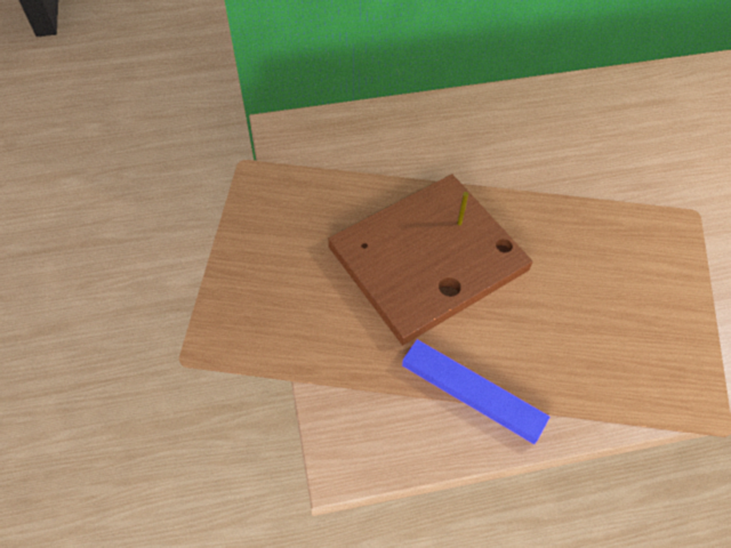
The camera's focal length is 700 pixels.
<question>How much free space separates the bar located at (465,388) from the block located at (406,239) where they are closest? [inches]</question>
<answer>0.3</answer>
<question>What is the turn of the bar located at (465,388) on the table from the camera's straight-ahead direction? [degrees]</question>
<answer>58</answer>
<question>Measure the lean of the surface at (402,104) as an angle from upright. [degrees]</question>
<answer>90</answer>
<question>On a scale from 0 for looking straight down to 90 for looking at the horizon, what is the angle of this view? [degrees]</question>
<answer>32</answer>
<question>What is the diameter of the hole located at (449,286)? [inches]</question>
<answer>1.0</answer>
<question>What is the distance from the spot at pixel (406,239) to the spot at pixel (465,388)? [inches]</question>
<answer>8.0</answer>
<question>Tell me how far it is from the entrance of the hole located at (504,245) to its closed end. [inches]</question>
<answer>0.5</answer>
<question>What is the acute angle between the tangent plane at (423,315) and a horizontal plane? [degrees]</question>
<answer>0</answer>
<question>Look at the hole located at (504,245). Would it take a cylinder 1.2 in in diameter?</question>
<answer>no</answer>
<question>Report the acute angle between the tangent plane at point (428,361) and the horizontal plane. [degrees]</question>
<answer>0</answer>
